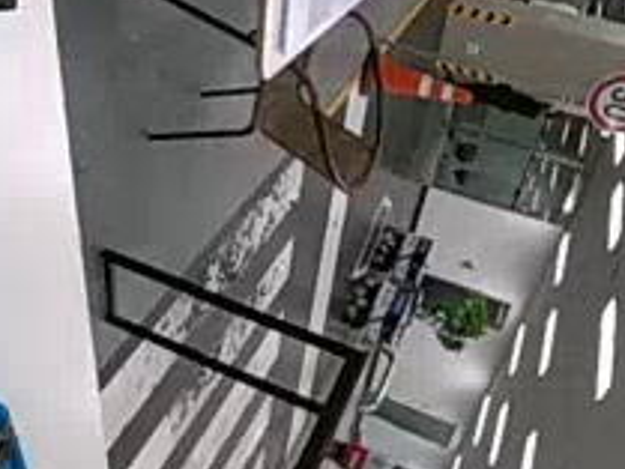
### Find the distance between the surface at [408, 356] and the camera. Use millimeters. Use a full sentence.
The surface at [408, 356] has a depth from the camera of 9115 mm.

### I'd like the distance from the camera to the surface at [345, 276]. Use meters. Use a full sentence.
From the lens, the surface at [345, 276] is about 7.125 m away.

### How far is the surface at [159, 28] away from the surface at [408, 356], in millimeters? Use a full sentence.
From the surface at [159, 28] to the surface at [408, 356] it is 7681 mm.

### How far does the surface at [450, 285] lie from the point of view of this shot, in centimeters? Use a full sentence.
The distance between the lens and the surface at [450, 285] is 947.2 cm.

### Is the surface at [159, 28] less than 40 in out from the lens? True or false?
false

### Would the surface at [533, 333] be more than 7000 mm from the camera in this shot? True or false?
true

